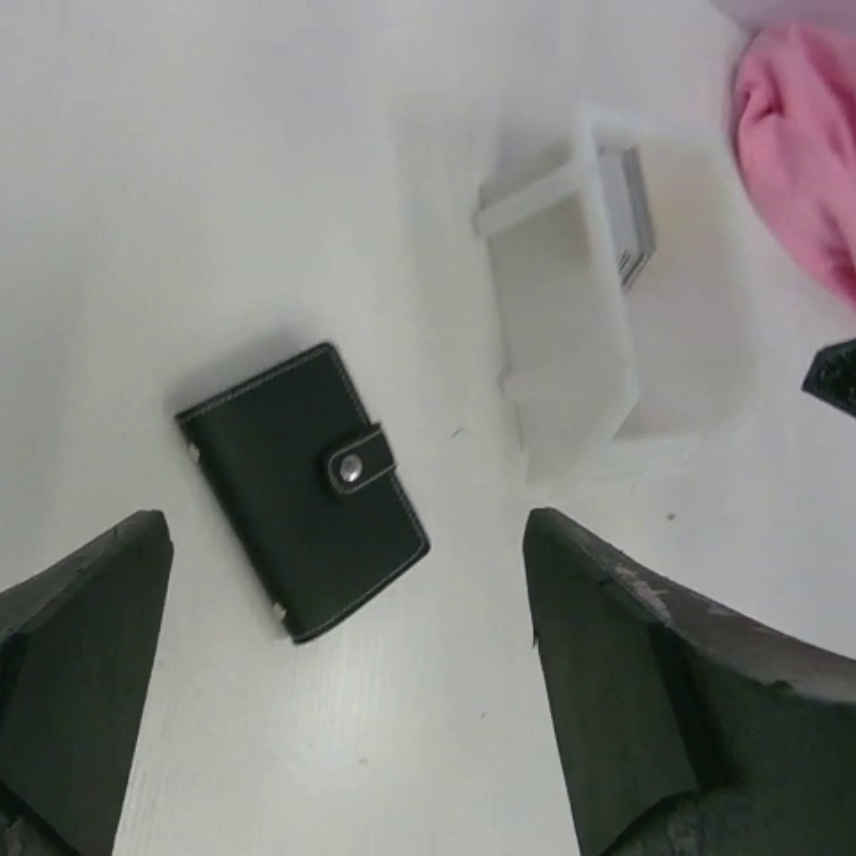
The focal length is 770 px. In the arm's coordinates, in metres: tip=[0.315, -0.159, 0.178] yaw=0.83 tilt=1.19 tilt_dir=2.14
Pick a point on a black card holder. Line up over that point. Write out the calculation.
Black card holder: pixel (284, 436)
Spot straight below the gripper: (116, 568)
Offset right in the picture ≈ 0.059 m
Offset up in the picture ≈ 0.053 m
Picture right, in the arm's axes = (cos(yaw), sin(yaw)) = (cos(0.83), sin(0.83)) = (0.675, 0.738)
Picture up, in the arm's axes = (-sin(yaw), cos(yaw)) = (-0.738, 0.675)
Move = offset right · picture right + offset up · picture up = 0.059 · (0.675, 0.738) + 0.053 · (-0.738, 0.675) = (0.001, 0.079) m
Target = tip + move = (0.315, -0.159) + (0.001, 0.079) = (0.316, -0.080) m
Length of the move = √(0.001² + 0.079²) = 0.079 m
Already lined up (within 0.02 m)? 0.079 ≥ 0.02, so no
